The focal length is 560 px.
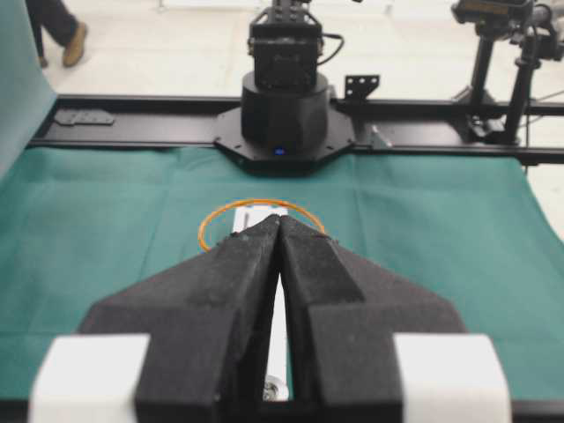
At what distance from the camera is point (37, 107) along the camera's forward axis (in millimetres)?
746

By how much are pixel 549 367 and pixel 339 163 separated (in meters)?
0.36

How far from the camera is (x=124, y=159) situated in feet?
2.38

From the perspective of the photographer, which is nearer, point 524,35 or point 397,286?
point 397,286

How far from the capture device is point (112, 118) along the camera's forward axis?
0.82 metres

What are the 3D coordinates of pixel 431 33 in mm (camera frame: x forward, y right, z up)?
(3435, 979, 1069)

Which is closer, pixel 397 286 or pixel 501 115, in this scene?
pixel 397 286

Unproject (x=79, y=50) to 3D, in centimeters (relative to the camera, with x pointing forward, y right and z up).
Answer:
(289.8, -99.6, 81.6)

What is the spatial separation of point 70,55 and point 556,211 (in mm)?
2355

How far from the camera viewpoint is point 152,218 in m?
0.62

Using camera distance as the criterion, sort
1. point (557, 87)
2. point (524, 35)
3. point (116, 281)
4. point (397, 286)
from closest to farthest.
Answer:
1. point (397, 286)
2. point (116, 281)
3. point (524, 35)
4. point (557, 87)

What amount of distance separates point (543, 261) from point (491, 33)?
0.33 meters

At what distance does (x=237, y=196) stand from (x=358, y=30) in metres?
3.03

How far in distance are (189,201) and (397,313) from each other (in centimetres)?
60.1

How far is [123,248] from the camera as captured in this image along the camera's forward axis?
578 mm

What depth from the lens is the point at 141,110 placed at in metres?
0.85

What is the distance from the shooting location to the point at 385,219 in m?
0.63

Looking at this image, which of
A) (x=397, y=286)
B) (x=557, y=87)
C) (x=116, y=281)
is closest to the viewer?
(x=397, y=286)

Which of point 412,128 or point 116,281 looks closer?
point 116,281

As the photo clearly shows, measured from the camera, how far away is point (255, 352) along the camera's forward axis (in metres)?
0.09

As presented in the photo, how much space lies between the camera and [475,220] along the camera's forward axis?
0.64 metres

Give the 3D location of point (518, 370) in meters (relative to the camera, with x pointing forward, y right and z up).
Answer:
(0.465, 0.206, -0.136)
